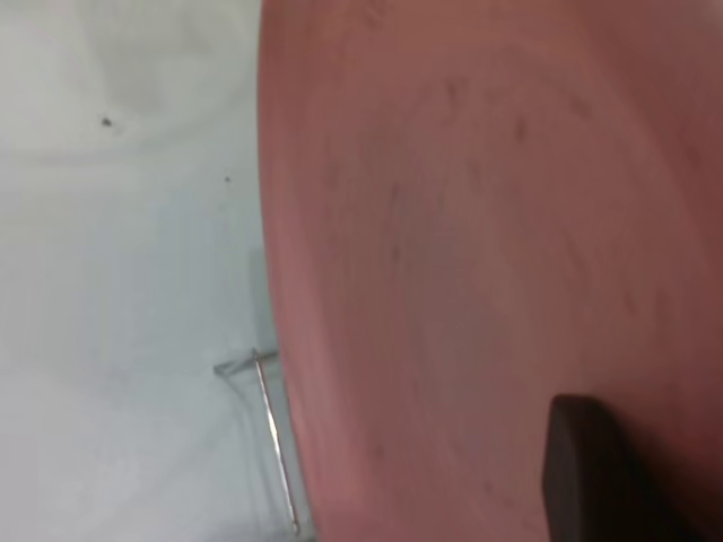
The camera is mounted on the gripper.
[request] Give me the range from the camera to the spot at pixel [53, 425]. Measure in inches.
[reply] Looks like 11.9 in.
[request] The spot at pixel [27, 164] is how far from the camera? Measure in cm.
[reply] 33.7 cm.
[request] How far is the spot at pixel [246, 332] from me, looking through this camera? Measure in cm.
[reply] The spot at pixel [246, 332] sits about 33.6 cm away.
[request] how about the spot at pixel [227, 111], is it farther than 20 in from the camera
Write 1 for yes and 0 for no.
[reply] 0
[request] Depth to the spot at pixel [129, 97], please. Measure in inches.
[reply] Looks like 14.2 in.
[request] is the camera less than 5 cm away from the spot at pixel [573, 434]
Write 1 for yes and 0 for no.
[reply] 0
